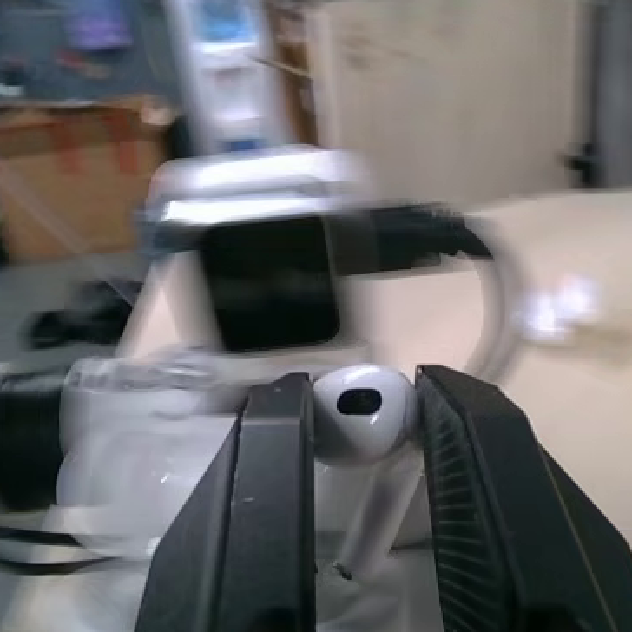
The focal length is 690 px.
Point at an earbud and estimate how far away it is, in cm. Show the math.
Position in the image: (367, 407)
Edge pixels: (363, 365), (368, 462)
Span in the image = sqrt((368 - 363)**2 + (462 - 365)**2) = 97 px
Actual span ~ 1.4 cm
Distance = focal length * actual span / span in the image = 690 * 1.4 / 97 = 10.0 cm
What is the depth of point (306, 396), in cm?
8.6
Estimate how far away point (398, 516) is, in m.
0.112
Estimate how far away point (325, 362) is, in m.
0.180
